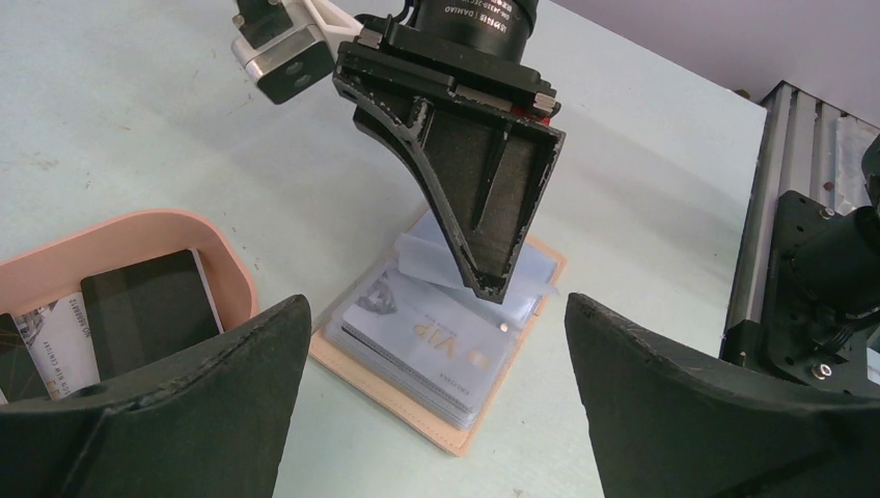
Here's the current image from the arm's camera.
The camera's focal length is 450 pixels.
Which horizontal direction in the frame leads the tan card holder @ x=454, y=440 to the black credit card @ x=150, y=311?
left

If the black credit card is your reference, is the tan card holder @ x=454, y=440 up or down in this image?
down

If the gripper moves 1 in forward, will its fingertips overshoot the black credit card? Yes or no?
no

